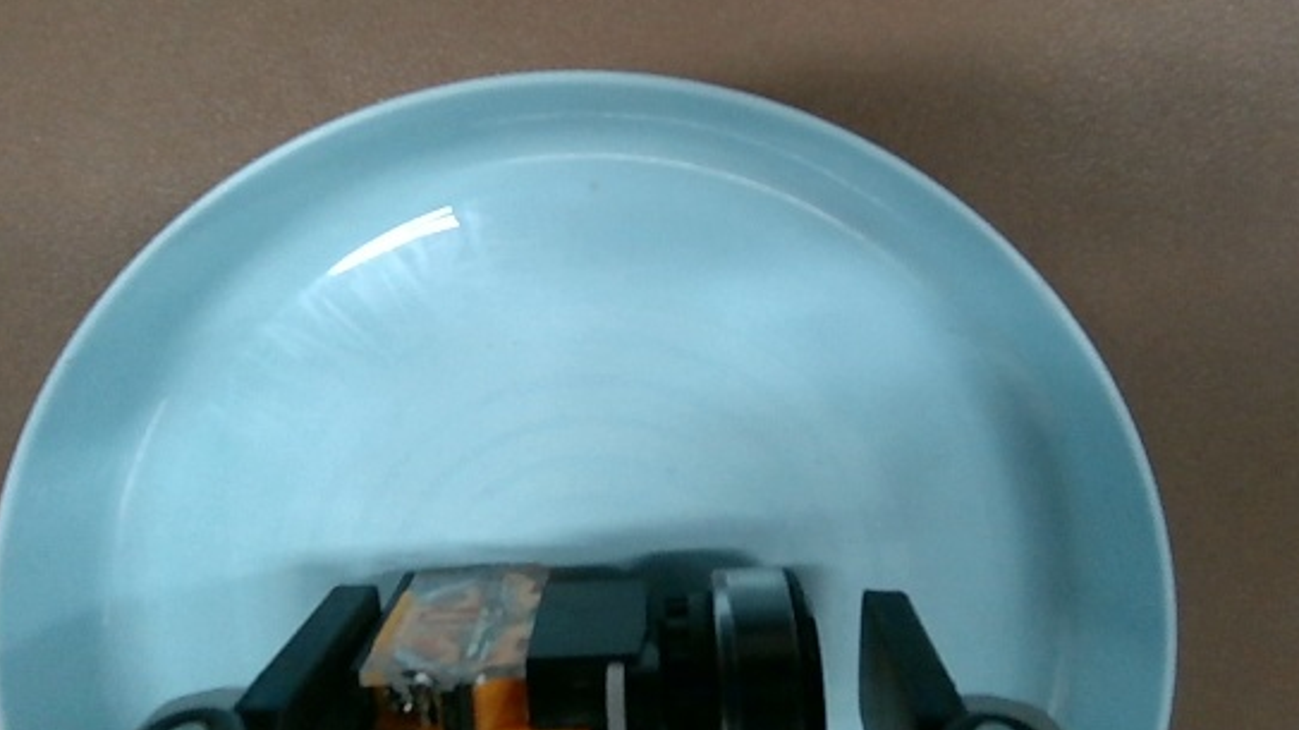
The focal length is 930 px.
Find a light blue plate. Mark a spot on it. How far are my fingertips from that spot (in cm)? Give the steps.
Where the fingertips would meet: at (619, 650), depth ≈ 16.4 cm
Light blue plate: at (560, 319), depth ≈ 15.1 cm
Ahead = object depth - fingertip depth = 15.1 - 16.4 = -1.3 cm
Right of the fingertips ≈ -0.9 cm
Down from the fingertips ≈ -5.9 cm
Straight-line distance = √(ahead² + right² + down²) = √((-1.3)² + (-0.9)² + (-5.9)²) = 6.1 cm
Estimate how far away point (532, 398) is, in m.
0.154
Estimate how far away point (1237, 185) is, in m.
0.157
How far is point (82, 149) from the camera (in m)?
0.152
